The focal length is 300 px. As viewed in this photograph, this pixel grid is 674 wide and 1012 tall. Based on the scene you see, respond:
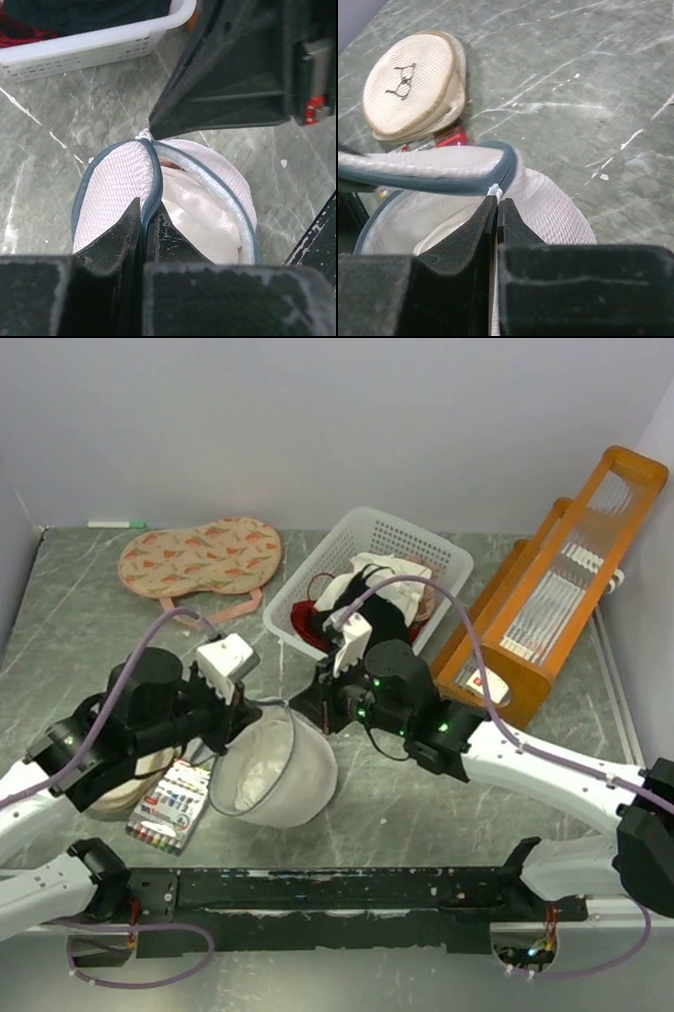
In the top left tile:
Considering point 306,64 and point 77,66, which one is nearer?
point 306,64

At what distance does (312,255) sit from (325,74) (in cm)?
29.2

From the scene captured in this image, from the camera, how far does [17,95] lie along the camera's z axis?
373 mm

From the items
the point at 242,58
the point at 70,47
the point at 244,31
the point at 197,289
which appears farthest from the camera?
the point at 70,47

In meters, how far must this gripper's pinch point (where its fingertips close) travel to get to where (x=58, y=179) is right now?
0.24

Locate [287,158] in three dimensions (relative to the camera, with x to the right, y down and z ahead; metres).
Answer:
(0.155, -0.012, 0.393)

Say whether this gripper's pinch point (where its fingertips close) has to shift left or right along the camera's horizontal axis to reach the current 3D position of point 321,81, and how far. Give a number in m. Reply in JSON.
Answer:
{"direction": "right", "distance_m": 0.078}

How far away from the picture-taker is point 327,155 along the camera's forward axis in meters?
0.40

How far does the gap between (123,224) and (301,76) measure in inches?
3.97

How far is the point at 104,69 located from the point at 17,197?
7.59 inches

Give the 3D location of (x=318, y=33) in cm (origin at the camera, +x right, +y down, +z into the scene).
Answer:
(6.2, -5.5, 12.4)

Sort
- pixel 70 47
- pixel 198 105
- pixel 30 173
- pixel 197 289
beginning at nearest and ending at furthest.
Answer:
pixel 197 289
pixel 198 105
pixel 70 47
pixel 30 173

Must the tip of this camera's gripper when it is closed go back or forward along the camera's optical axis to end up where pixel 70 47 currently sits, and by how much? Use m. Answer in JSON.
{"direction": "forward", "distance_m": 0.133}

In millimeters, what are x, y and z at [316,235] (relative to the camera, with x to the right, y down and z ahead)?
(182, 83, 371)

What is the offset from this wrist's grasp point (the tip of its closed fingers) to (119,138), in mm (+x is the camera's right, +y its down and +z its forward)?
(-51, -54, 225)

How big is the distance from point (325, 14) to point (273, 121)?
60mm

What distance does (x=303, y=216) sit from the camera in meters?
0.38

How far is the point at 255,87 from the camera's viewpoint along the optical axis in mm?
156

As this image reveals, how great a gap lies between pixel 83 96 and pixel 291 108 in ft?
0.95

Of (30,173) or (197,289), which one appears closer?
(197,289)

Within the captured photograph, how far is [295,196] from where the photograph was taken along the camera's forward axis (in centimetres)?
38.2

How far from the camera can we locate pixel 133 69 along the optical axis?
40.0 cm

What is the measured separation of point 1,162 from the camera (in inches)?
13.80

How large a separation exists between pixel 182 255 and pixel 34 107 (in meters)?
0.35

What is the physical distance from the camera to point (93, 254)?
0.265 ft

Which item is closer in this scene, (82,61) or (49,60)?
(49,60)

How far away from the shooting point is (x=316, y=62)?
5.05 inches
